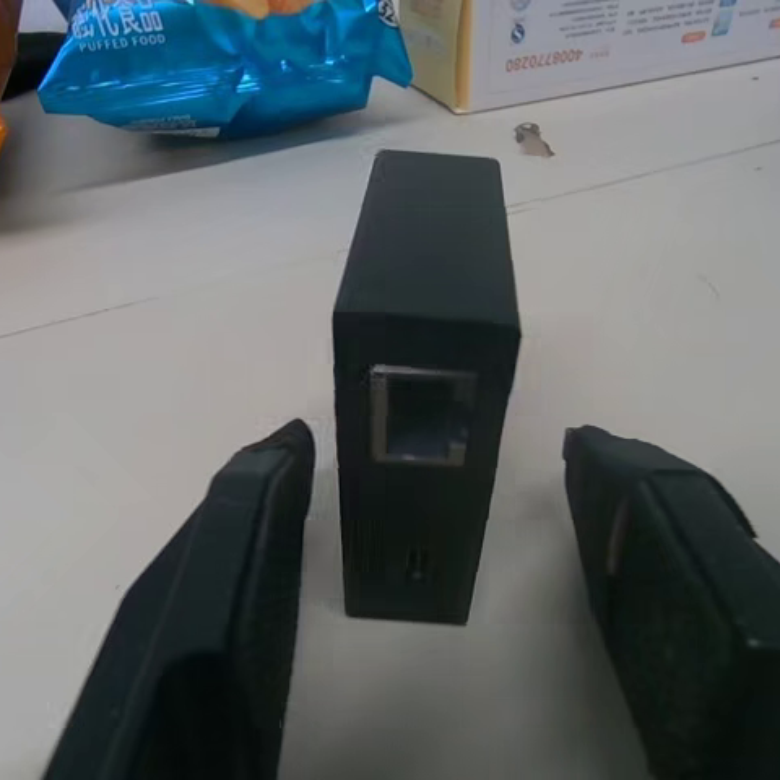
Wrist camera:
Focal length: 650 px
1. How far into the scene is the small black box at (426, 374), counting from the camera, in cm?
approx. 7.1 cm
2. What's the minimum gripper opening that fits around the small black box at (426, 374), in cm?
approx. 2.0 cm
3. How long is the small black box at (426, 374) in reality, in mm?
approx. 73 mm
